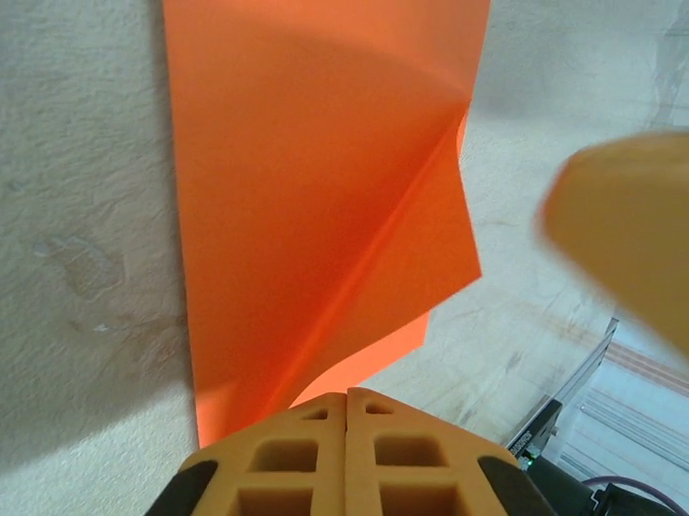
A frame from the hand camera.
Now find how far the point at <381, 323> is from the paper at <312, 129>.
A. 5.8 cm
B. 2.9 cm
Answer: A. 5.8 cm
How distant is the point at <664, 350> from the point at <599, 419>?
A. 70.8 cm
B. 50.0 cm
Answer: A. 70.8 cm
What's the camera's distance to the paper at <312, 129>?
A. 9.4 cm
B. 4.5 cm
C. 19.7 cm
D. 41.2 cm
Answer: A. 9.4 cm
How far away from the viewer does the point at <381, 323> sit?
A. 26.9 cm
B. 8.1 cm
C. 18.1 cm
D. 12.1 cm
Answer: D. 12.1 cm
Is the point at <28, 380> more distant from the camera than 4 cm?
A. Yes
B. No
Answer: A. Yes
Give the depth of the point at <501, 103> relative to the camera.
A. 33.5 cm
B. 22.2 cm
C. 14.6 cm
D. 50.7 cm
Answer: C. 14.6 cm
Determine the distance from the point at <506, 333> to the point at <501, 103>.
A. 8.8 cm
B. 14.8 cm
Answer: B. 14.8 cm
